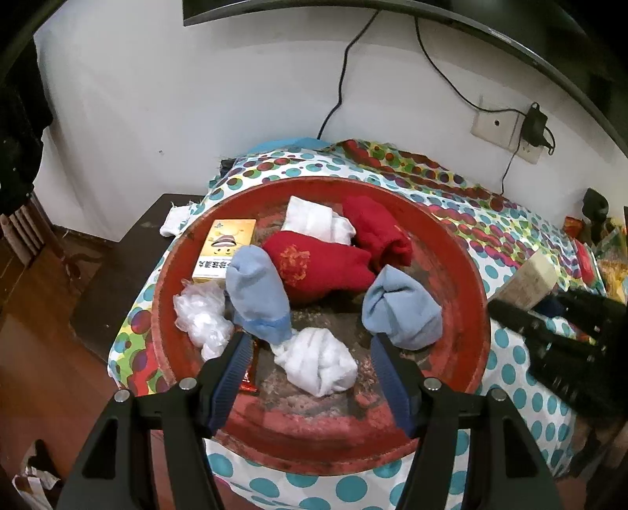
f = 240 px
distance camera to the point at (251, 278):
161 mm
distance between the point at (315, 92) and the point at (347, 283):
370 mm
the point at (254, 136) to the point at (369, 447) straight line:
544 mm
the point at (145, 130) distance from lens:
465 mm
3D dist the point at (145, 130) to the point at (493, 142):
829 mm
